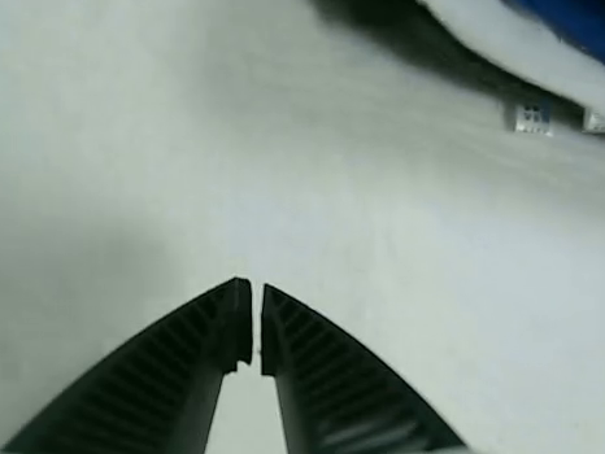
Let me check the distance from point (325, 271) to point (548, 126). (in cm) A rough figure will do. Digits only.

9

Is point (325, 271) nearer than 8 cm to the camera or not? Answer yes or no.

no

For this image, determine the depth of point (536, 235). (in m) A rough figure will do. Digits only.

0.19

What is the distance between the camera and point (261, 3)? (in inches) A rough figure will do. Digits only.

7

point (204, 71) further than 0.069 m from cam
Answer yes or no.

yes

